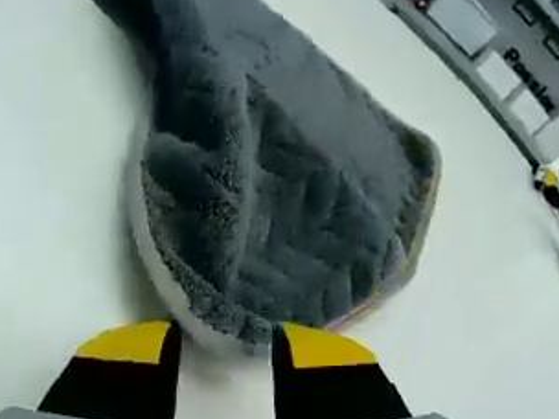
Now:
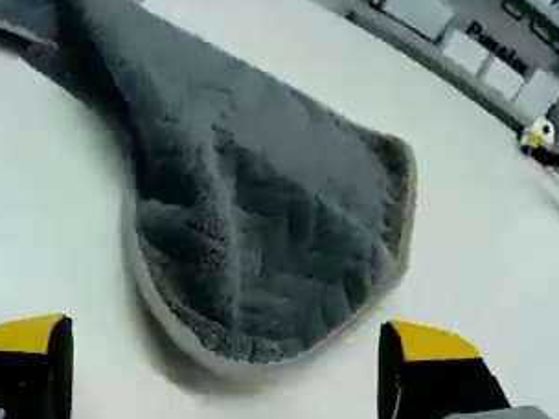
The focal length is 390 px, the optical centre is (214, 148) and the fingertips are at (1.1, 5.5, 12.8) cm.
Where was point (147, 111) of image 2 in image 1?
[186, 37]
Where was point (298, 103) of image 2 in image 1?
[335, 77]
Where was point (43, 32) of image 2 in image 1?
out of view
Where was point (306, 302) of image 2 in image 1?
[307, 284]
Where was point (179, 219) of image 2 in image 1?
[195, 161]
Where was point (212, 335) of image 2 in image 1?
[204, 298]
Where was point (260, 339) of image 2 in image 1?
[253, 314]
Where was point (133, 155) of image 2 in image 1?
[156, 84]
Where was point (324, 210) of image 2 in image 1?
[346, 189]
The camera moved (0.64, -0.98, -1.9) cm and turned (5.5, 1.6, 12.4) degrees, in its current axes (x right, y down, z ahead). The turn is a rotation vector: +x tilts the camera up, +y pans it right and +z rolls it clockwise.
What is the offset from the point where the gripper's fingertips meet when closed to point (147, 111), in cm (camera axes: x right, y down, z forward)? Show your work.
In image 1: (186, 37)
Lens distortion: small
Corrected for the turn = (186, 37) rotated by (-5.5, -1.6, -12.4) degrees = (157, 85)
Disparity in y = 85 - 111 = -26 px
Pixels from centre = 85 - 148 = -63 px
Depth = (focal length * move down - pixels from centre * move ahead) / disparity = (390 * (-0.98) - (-63) * (-1.9)) / (-26) = (-382.2 - 119.7) / (-26) = -501.9 / (-26) = 19.3 cm
Right of the camera = (x - centre x) * depth / focal length = (147 - 214) * 19.3 / 390 = -3.3 cm
Down from the camera = (y - centre y) * depth / focal length = (111 - 148) * 19.3 / 390 = -1.8 cm
From the fingertips = (right, down, depth) - fingertips = (-3.3, -1.8, 19.3) - (1.1, 5.5, 12.8) = (-4.4, -7.3, 6.5) cm
Between the fingers? no
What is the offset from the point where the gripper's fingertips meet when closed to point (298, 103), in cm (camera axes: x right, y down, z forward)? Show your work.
In image 1: (335, 77)
Lens distortion: too large to triangulate
Depth ≈ 35.7 cm
Right of the camera = (x - centre x) * depth / focal length = (298 - 214) * 35.7 / 390 = 7.7 cm
Down from the camera = (y - centre y) * depth / focal length = (103 - 148) * 35.7 / 390 = -4.1 cm
From the fingertips = (right, down, depth) - fingertips = (7.7, -4.1, 35.7) - (1.1, 5.5, 12.8) = (6.6, -9.6, 22.9) cm
Between the fingers? no
